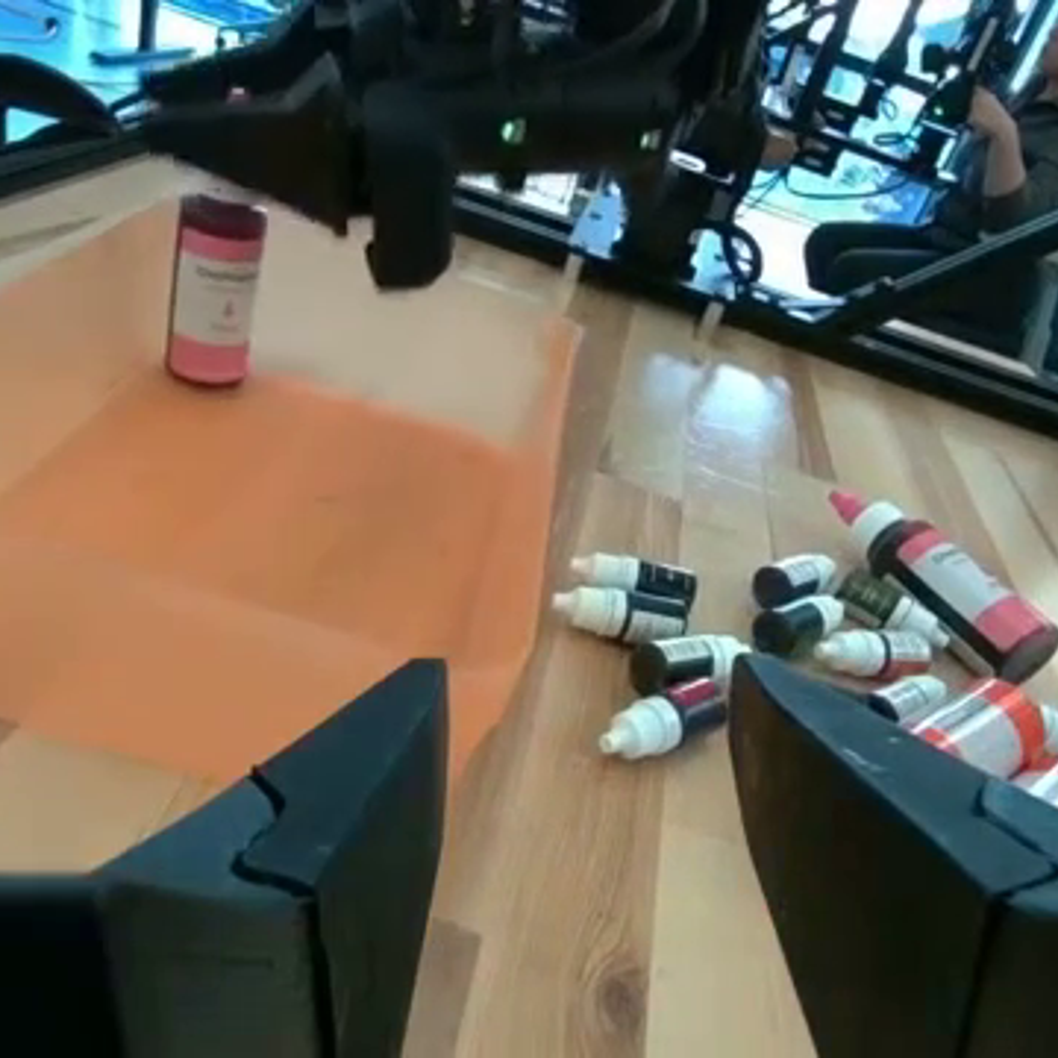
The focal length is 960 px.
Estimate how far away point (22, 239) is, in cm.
48.8
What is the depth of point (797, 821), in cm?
8.6
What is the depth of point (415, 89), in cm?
32.3
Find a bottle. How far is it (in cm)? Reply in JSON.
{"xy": [1009, 633], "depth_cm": 37.9}
